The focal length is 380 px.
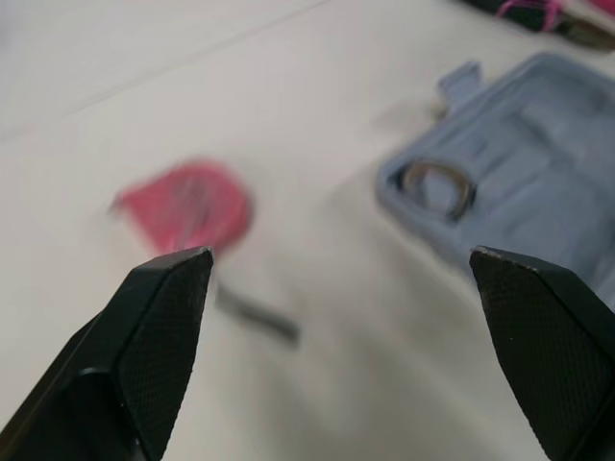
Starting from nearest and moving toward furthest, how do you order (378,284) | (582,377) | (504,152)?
(582,377) < (378,284) < (504,152)

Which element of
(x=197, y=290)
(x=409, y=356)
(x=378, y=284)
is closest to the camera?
(x=197, y=290)

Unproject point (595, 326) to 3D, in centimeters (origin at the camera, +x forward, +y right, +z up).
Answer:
(6.1, 4.7, -1.6)

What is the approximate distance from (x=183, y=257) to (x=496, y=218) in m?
0.182

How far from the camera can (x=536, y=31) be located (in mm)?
329

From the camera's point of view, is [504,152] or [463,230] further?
[504,152]

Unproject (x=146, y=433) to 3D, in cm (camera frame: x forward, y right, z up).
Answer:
(6.2, -2.7, -3.4)

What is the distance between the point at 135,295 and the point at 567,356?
0.250 feet

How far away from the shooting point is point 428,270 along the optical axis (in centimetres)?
19.4

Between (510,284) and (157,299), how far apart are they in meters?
0.073

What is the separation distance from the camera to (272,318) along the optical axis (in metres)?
0.179

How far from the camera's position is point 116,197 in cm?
21.9

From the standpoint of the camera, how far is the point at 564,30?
322 mm

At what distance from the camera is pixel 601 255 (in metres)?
0.190

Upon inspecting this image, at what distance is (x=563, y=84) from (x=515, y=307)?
270 millimetres

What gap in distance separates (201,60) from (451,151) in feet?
0.688

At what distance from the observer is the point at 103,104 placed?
271 millimetres

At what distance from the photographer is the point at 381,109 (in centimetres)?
26.7

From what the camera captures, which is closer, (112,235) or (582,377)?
(582,377)

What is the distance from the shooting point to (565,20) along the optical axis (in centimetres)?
32.2

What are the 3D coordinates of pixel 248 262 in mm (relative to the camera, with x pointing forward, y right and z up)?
(198, -31, -17)

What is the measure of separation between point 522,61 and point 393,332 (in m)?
0.269

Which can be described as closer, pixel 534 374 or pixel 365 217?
pixel 534 374
